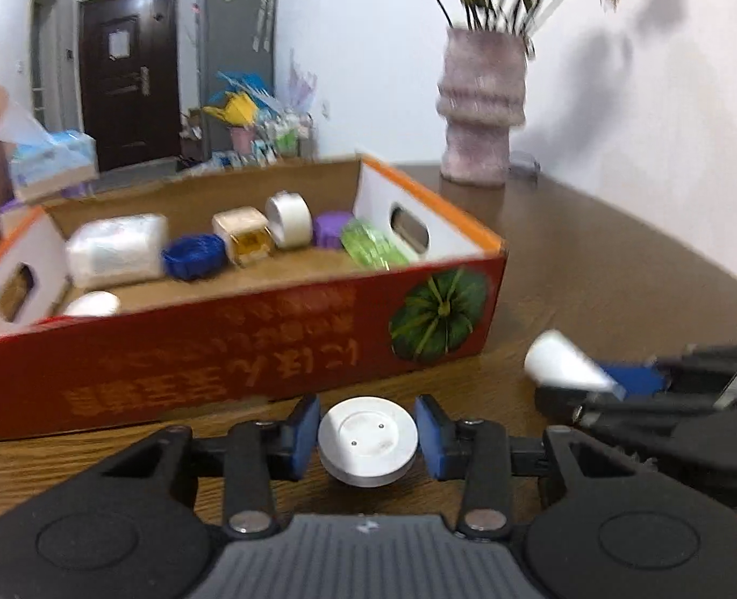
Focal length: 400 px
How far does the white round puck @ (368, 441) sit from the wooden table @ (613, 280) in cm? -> Approximately 30.4 cm.
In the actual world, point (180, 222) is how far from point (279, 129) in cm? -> Best guess: 157.7 cm.
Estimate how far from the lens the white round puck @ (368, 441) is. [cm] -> It's roughly 14.5 cm from the lens.
